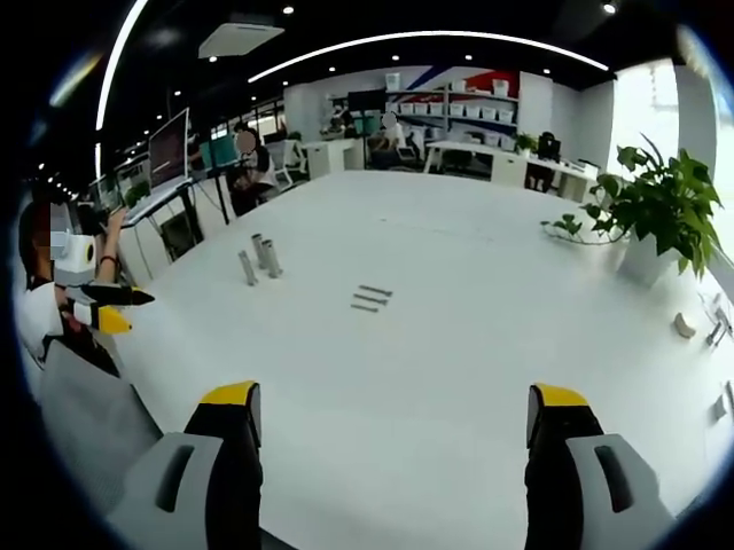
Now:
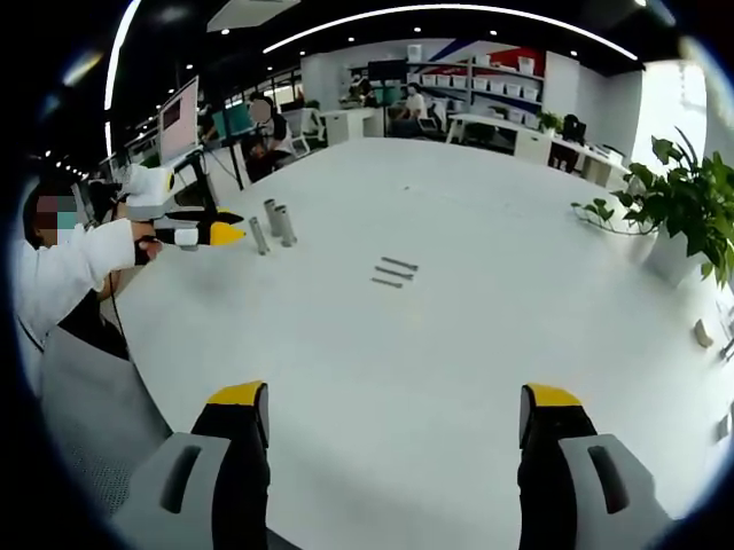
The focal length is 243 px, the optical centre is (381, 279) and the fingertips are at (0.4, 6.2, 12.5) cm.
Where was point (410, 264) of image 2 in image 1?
[385, 290]
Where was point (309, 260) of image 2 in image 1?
[293, 290]
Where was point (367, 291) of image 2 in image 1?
[347, 318]
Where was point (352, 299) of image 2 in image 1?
[334, 324]
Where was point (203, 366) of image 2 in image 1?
[198, 386]
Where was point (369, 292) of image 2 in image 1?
[349, 319]
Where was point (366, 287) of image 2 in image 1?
[346, 313]
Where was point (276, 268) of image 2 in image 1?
[263, 298]
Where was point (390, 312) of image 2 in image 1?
[368, 334]
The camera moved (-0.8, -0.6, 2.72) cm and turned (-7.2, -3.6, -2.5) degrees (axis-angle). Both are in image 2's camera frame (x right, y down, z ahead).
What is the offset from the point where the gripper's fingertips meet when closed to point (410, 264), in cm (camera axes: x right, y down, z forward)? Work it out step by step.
In image 1: (385, 290)
Lens distortion: small
Corrected for the turn = (385, 290) rotated by (7.2, 3.6, 2.5) degrees = (401, 260)
Parallax in x = 401 - 410 = -9 px, too small to triangulate
Estimated depth ≈ 32.1 cm
Right of the camera = (x - centre x) × depth / focal length = (410 - 381) × 32.1 / 243 = 3.8 cm
Down from the camera = (y - centre y) × depth / focal length = (264 - 279) × 32.1 / 243 = -2.0 cm
From the fingertips = (right, down, depth) - fingertips = (3.8, -2.0, 32.1) - (0.4, 6.2, 12.5) = (3.4, -8.2, 19.6) cm
Between the fingers? no
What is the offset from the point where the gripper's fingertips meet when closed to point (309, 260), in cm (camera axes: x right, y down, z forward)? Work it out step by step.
In image 1: (293, 290)
Lens distortion: small
Corrected for the turn = (293, 290) rotated by (7.2, 3.6, 2.5) degrees = (310, 256)
Parallax in y = 256 - 260 = -4 px, too small to triangulate
Estimated depth ≈ 33.7 cm
Right of the camera ≈ -10.4 cm
Down from the camera ≈ -2.8 cm
From the fingertips = (right, down, depth) - fingertips = (-10.4, -2.8, 33.7) - (0.4, 6.2, 12.5) = (-10.8, -9.0, 21.2) cm
Between the fingers? no
